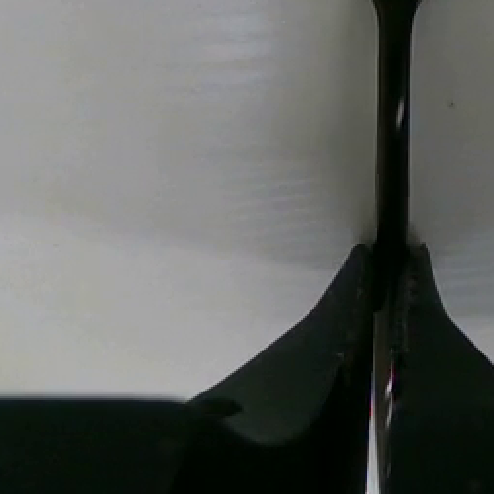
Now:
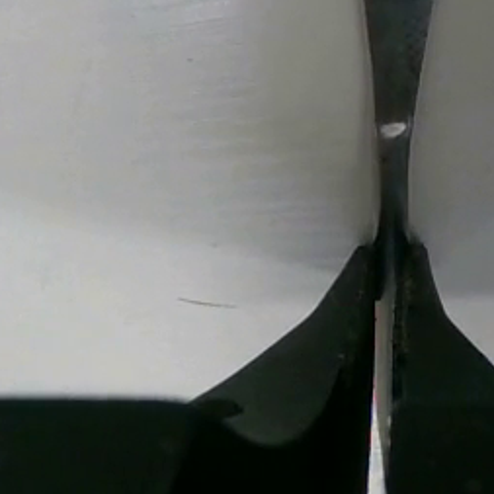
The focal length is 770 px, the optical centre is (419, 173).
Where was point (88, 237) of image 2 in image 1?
hidden
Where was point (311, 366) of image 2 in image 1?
on the gripper
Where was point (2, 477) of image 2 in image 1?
on the gripper
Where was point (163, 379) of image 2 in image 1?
hidden
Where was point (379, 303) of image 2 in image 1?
on the gripper
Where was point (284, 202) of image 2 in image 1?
out of view
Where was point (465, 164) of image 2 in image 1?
out of view
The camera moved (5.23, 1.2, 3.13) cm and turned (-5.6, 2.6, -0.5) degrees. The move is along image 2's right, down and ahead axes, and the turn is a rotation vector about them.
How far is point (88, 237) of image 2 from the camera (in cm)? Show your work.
In image 1: hidden, so can't triangulate
Depth ≈ 14.1 cm
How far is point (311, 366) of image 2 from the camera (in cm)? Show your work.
In image 1: it moves with the camera, so can't triangulate
Depth ≈ 8.9 cm
